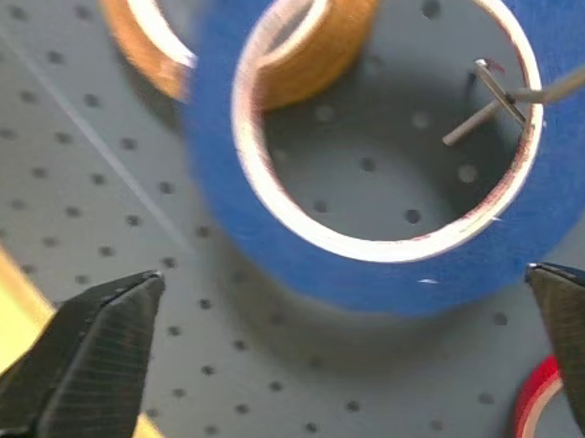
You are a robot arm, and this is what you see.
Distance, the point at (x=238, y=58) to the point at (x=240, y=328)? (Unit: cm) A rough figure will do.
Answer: Around 12 centimeters, point to point.
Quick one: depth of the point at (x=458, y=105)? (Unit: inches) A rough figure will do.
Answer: Maybe 6 inches.
